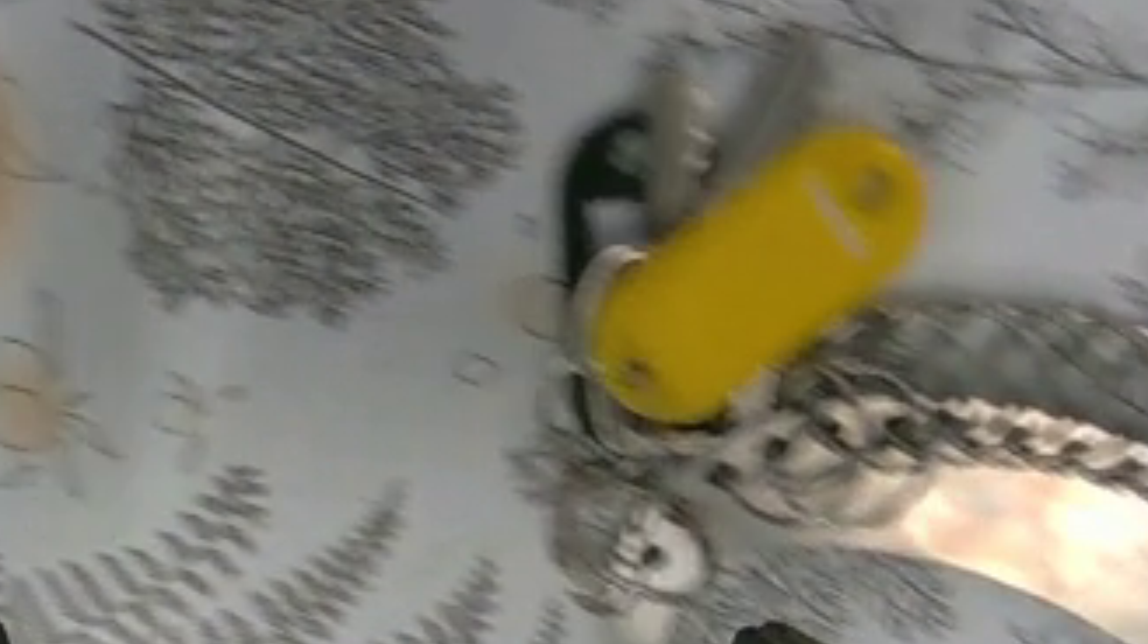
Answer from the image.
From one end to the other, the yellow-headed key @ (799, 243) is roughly 4.9 cm.
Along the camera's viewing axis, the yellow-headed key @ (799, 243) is 17.9 cm out.
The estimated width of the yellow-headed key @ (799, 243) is 2.2 cm.
